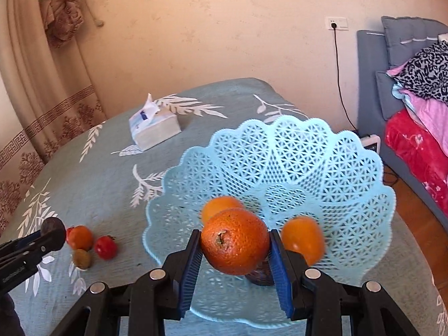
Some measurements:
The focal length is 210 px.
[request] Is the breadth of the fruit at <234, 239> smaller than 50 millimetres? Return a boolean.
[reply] True
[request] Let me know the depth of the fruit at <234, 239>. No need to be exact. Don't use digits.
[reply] One hundred one millimetres.
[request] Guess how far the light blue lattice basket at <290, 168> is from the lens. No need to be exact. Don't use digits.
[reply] Two hundred thirty-one millimetres.
